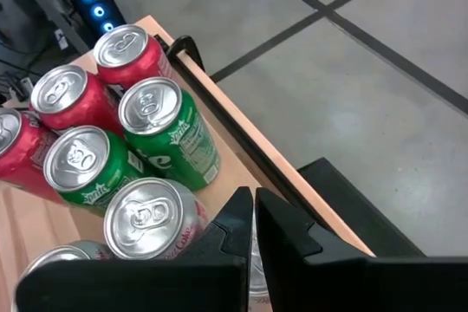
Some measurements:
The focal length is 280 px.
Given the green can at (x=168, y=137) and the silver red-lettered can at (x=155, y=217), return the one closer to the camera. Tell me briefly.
The silver red-lettered can, I think.
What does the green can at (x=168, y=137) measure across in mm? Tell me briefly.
Probably around 59 mm.
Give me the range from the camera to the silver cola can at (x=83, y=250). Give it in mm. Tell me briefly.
Depth: 181 mm.
